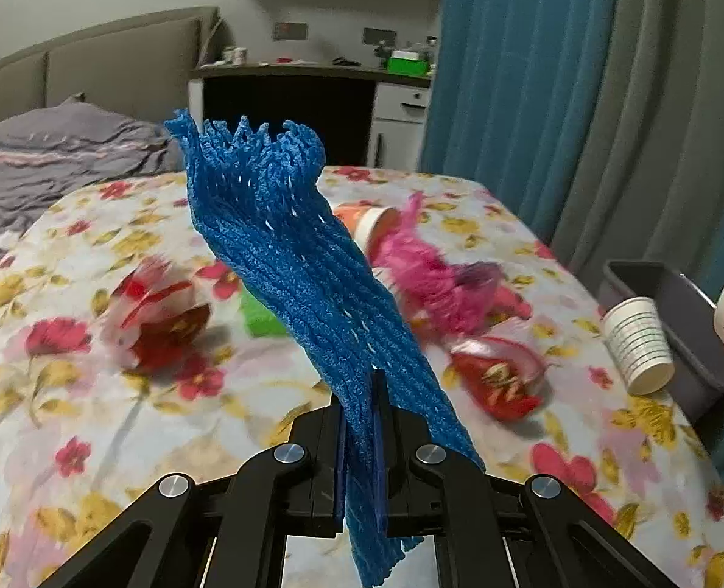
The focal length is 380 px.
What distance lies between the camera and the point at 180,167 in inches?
46.10

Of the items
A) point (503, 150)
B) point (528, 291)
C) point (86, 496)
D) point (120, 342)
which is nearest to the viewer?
point (86, 496)

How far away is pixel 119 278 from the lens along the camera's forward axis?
32.5 cm

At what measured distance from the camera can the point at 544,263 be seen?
17.89 inches

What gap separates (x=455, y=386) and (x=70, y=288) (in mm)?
386

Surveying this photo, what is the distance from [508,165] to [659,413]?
71.7 cm

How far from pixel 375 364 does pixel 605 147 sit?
0.630 meters

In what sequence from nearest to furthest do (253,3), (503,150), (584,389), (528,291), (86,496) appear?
1. (86,496)
2. (584,389)
3. (528,291)
4. (503,150)
5. (253,3)

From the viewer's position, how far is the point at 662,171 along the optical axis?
16.85 inches

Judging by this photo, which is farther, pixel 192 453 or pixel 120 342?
pixel 120 342

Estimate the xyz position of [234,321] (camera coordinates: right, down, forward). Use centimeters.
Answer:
(-10.8, 2.3, 30.0)

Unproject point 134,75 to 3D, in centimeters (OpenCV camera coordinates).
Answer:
(-100.6, -96.4, 120.0)

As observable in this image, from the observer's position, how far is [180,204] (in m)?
0.477

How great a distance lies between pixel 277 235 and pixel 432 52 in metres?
1.760

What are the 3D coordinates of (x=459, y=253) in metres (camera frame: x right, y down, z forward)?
(0.119, -0.049, 0.440)

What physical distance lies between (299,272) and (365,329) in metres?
0.029

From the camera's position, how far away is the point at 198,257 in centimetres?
37.3

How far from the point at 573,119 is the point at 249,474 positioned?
727 mm

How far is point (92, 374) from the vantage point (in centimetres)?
22.7

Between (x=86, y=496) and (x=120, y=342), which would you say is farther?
(x=120, y=342)

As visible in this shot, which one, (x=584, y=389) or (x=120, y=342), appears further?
(x=584, y=389)

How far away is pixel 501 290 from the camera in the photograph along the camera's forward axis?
1.272 ft

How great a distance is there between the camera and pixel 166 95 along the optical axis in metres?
1.270
